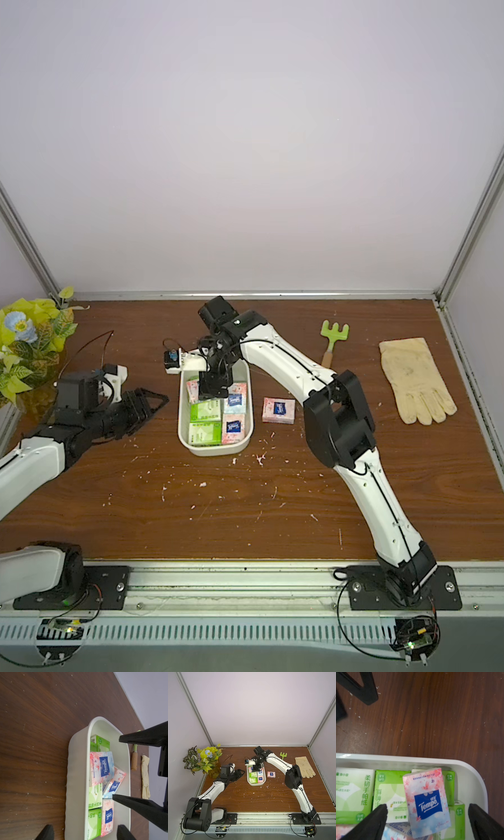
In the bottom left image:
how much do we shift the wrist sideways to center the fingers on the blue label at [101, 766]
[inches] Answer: My estimate is 1.0 inches to the right.
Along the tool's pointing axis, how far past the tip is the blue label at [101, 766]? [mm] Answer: About 106 millimetres.
